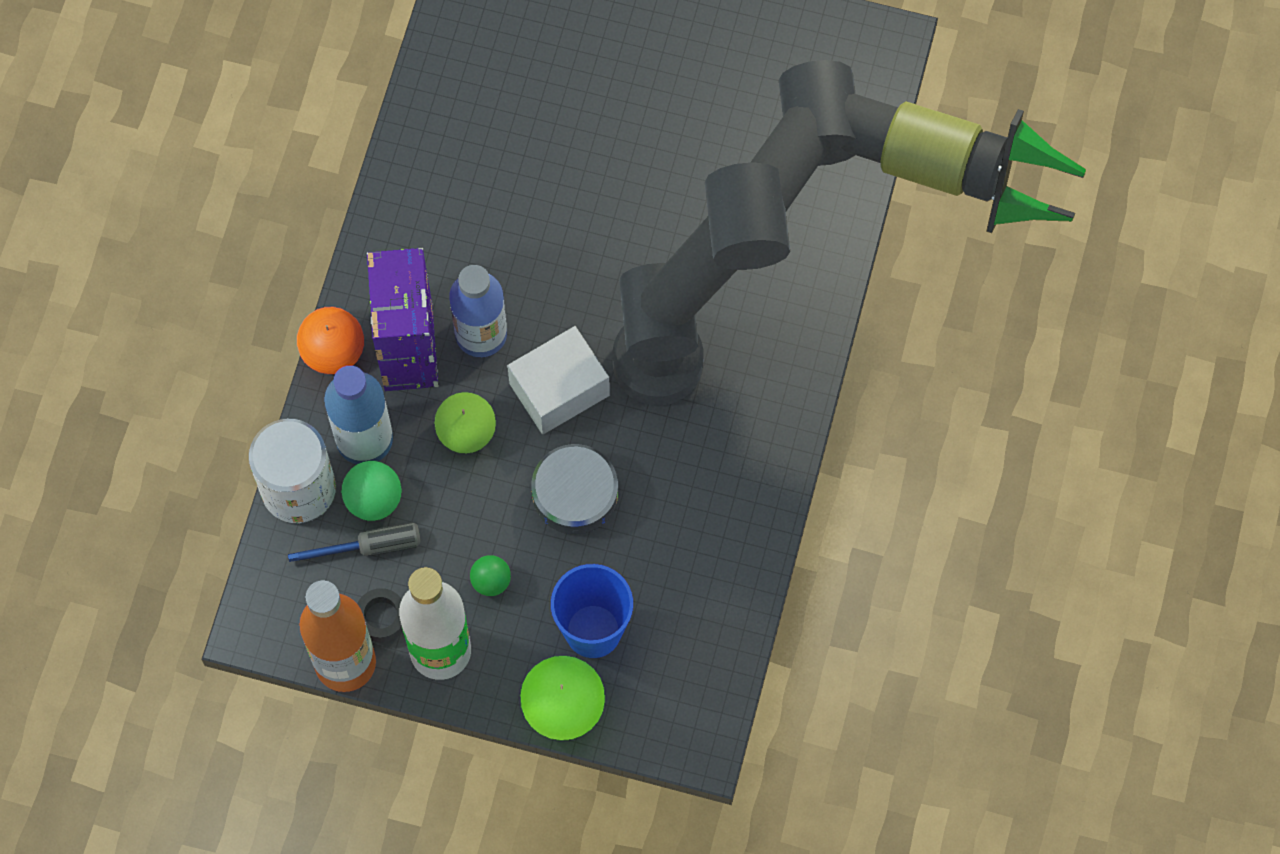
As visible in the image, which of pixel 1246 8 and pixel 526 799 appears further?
pixel 1246 8

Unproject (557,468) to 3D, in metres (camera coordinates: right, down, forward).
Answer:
(-0.081, 0.041, 3.043)

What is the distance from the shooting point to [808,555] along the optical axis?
12.756 ft

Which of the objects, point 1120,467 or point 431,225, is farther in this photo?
point 1120,467

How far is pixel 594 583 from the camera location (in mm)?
2979

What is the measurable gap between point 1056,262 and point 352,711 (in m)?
1.08

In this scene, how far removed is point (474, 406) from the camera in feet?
9.99

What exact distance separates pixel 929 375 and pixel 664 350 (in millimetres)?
1054

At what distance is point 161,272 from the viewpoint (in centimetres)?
401.2

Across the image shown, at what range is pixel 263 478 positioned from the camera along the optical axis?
9.711ft

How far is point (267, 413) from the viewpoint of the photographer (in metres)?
3.95

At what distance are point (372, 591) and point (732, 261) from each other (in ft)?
1.71

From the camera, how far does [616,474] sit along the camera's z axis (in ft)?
9.99

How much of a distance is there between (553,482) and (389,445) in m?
0.17

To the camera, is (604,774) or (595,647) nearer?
(595,647)

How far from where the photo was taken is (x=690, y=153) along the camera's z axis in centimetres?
319.1

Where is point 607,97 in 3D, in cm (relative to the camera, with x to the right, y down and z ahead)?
(-3.4, -34.2, 321.2)

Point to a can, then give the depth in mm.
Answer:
(574, 489), 3035 mm
